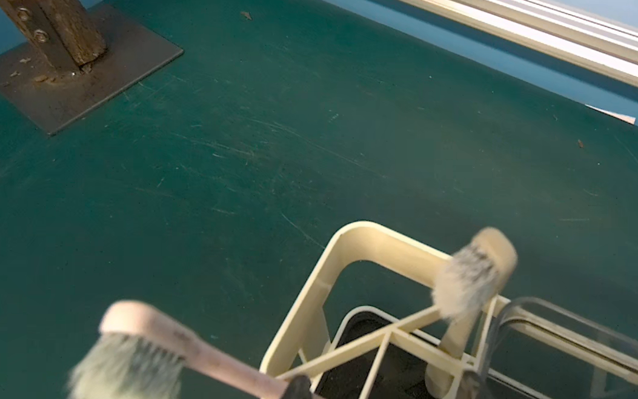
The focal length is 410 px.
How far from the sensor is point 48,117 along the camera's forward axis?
1.338 feet

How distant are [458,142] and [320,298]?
0.237 m

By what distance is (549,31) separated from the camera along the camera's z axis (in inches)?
12.74

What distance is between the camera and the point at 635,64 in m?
0.295

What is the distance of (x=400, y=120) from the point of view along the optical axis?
377 mm

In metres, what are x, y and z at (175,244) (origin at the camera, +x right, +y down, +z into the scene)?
(-0.103, 0.029, 0.323)

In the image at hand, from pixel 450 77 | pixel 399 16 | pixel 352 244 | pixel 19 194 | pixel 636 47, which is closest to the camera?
pixel 352 244

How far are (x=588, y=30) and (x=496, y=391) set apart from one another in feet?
0.912

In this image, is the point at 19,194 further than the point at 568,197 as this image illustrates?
Yes

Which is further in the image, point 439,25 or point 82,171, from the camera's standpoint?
point 439,25

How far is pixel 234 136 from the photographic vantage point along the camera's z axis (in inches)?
14.97

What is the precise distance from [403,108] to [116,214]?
0.259 meters

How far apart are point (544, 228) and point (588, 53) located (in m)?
0.145

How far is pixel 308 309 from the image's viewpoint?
0.560 ft

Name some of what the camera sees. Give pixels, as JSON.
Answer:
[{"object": "pink toothbrush", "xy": [197, 352]}]

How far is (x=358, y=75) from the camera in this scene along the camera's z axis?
41.8cm

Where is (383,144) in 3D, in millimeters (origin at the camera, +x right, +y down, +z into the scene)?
(60, -48, 362)

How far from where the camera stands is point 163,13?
50.1 cm
